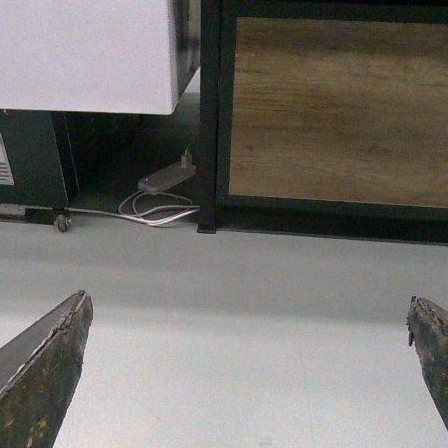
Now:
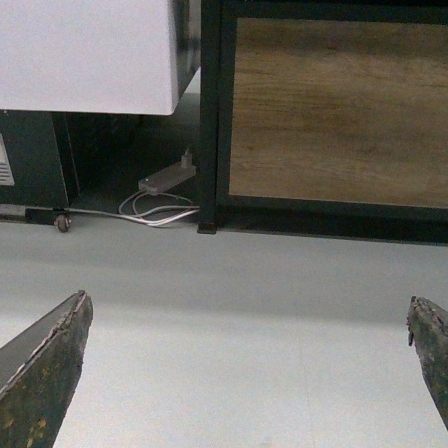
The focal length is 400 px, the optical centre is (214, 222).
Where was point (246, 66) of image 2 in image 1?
[246, 65]
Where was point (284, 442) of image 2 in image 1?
[284, 442]
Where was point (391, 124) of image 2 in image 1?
[391, 124]
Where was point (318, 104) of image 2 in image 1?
[318, 104]
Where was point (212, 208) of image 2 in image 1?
[212, 208]
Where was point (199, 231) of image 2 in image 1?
[199, 231]
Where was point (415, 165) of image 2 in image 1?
[415, 165]
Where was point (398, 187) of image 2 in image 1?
[398, 187]
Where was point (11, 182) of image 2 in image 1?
[11, 182]
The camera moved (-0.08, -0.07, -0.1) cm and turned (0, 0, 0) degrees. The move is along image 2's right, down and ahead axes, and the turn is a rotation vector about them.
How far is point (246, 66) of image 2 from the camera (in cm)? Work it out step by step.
Match in image 1: (246, 65)
Lens distortion: small
Corrected for the turn = (246, 65) rotated by (0, 0, 0) degrees = (246, 65)
Shift in y = 65 - 66 = -1 px, too small to triangulate
Depth by eye: about 84.3 cm
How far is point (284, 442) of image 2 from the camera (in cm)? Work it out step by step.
Match in image 1: (284, 442)
Lens distortion: small
Corrected for the turn = (284, 442) rotated by (0, 0, 0) degrees = (284, 442)
Shift in x = 284 - 284 = 0 px, too small to triangulate
Depth by eye: about 61.7 cm
